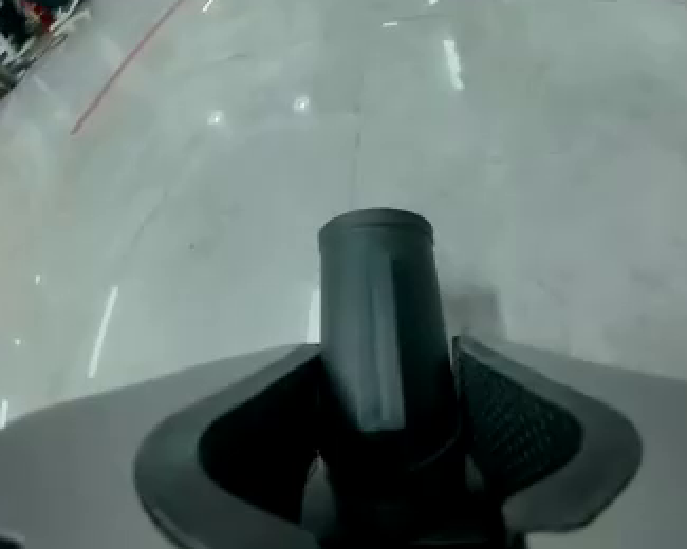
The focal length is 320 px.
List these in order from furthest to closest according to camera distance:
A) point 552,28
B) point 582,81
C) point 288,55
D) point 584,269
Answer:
point 288,55 → point 552,28 → point 582,81 → point 584,269

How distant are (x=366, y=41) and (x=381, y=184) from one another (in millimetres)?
162

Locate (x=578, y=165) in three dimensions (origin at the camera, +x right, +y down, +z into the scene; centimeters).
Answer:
(13.0, -5.4, 14.2)

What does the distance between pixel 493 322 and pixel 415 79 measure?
0.577ft

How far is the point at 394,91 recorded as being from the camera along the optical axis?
0.655 feet

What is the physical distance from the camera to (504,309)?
137 millimetres

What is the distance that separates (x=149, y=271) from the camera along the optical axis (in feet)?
0.701

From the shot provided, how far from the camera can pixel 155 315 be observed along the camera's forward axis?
0.199 m

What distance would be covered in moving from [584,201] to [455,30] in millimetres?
185

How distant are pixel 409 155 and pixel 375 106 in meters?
0.053

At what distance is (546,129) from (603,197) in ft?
0.179

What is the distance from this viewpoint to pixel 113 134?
31.2cm

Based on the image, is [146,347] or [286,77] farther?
[286,77]

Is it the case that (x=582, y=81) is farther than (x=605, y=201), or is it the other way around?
(x=582, y=81)

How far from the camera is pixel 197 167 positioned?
23.4 cm

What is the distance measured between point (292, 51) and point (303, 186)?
17.1cm

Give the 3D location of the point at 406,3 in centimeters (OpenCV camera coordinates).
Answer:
(5.8, -26.7, 23.7)

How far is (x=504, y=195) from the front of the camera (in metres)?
0.152

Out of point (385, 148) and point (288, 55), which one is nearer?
point (385, 148)

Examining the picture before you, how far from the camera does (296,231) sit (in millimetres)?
185

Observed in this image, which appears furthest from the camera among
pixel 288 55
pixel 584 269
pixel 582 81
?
pixel 288 55

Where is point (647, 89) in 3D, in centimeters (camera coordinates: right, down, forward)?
(20.9, -11.4, 13.5)

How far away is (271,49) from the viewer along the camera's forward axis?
271mm
